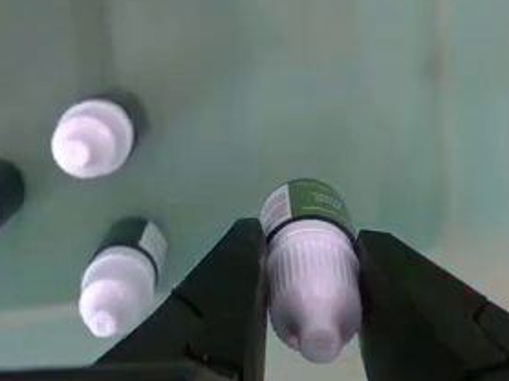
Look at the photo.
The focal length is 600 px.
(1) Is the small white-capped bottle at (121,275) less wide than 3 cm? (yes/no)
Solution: yes
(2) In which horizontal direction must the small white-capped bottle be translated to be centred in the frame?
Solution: right
